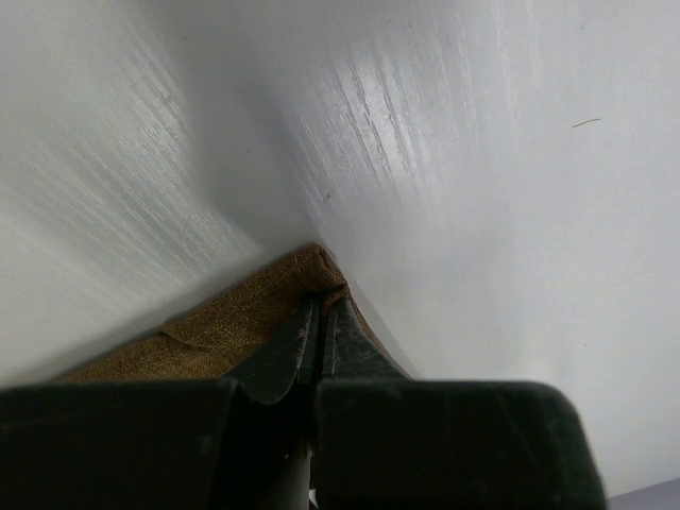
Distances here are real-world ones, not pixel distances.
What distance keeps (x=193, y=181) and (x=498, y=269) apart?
118 millimetres

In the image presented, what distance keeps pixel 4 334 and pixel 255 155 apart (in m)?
0.110

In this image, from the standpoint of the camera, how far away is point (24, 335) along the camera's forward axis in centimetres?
14.2

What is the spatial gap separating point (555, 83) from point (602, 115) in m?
0.023

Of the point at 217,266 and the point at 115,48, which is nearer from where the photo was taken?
the point at 115,48

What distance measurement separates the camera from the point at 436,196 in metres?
0.132

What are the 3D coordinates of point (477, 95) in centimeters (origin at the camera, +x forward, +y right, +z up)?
(11.0, 3.6, 4.4)

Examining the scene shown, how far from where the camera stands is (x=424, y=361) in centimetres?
20.7

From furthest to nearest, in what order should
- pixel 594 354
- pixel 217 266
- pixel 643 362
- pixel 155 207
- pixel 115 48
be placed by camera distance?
pixel 643 362 → pixel 594 354 → pixel 217 266 → pixel 155 207 → pixel 115 48

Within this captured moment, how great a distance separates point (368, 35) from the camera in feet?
0.310

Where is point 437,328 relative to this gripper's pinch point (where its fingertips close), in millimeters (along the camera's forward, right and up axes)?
(38, 48, -14)

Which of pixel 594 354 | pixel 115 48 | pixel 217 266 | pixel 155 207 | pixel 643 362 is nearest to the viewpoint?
pixel 115 48

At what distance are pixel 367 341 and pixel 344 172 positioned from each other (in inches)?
1.93

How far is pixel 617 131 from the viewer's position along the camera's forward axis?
5.03 inches

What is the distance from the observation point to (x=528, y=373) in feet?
0.792

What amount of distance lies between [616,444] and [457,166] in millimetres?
415

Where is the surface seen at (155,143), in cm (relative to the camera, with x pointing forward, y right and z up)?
(10.3, -4.7, 2.9)

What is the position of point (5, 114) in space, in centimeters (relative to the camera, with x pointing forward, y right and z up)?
(9.2, -7.5, 3.3)

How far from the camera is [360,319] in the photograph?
0.553 feet

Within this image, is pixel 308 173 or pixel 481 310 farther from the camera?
pixel 481 310

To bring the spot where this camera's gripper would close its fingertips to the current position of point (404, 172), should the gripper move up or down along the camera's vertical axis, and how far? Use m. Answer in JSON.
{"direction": "up", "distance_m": 0.042}

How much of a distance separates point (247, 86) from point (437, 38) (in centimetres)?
4.6

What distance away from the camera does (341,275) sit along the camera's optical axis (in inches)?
5.86

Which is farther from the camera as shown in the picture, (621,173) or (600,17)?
(621,173)

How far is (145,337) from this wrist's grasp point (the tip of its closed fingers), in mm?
70

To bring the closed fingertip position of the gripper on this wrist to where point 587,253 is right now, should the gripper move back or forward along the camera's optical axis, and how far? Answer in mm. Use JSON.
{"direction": "forward", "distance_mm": 20}

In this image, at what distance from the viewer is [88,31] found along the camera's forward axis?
84 millimetres
